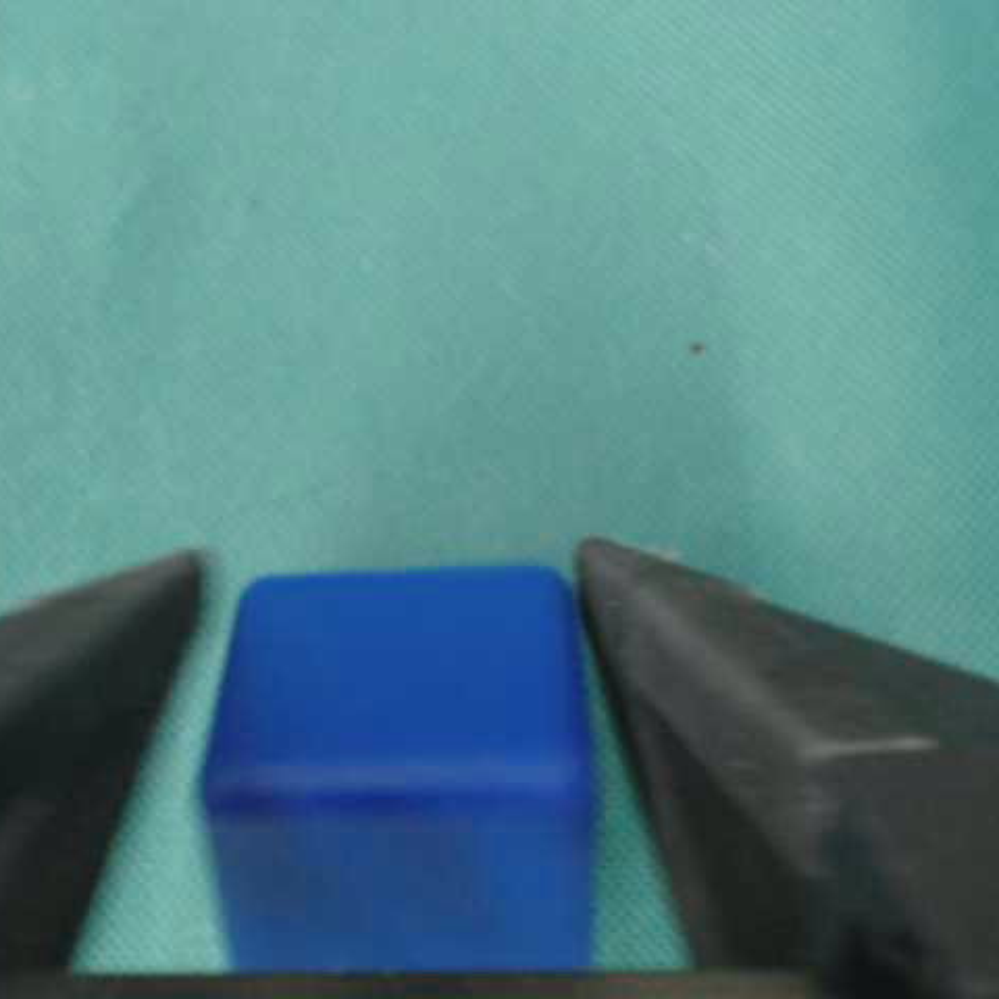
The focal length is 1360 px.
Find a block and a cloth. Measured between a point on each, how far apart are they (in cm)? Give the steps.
Block: pixel (402, 685), depth ≈ 13.4 cm
Cloth: pixel (406, 271), depth ≈ 20.0 cm
Difference in the image plane ≈ 5.3 cm
Depth difference = 20.0 - 13.4 = 6.6 cm
Total distance = √(difference in the image plane² + depth difference²) = √(5.3² + 6.6²) = 8.5 cm
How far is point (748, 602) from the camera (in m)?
0.124
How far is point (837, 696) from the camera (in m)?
0.099
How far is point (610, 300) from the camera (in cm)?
19.5
